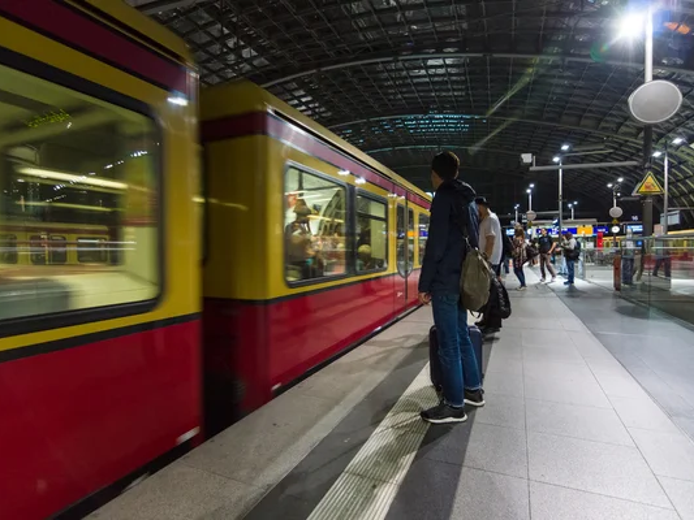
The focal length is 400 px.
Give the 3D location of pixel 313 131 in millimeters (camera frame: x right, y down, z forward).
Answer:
(-331, -1237, 3827)

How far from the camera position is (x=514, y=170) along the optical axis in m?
43.7

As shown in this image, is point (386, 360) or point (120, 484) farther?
point (386, 360)

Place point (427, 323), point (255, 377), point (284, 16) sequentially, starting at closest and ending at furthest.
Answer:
point (255, 377) → point (427, 323) → point (284, 16)

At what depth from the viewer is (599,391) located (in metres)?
3.66

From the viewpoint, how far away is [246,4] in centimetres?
1123

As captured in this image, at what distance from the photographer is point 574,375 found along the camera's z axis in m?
4.14

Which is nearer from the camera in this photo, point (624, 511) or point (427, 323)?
point (624, 511)

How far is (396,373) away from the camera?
4136 mm

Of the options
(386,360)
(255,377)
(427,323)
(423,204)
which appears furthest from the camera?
(423,204)

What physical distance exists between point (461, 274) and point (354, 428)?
1.36 meters

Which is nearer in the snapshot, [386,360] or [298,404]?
[298,404]

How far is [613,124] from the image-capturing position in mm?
23765

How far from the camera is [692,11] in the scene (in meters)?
12.5

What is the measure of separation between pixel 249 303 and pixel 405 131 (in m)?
25.1

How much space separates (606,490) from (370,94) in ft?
64.8

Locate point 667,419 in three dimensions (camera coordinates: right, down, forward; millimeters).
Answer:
(2406, 1201, 3073)

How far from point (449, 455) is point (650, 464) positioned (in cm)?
117

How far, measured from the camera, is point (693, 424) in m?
2.99

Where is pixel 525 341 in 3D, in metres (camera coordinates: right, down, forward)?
(2.44, 1.12, 5.54)

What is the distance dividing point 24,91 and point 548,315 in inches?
313

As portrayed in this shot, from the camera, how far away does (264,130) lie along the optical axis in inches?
120

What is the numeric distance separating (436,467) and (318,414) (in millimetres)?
1048
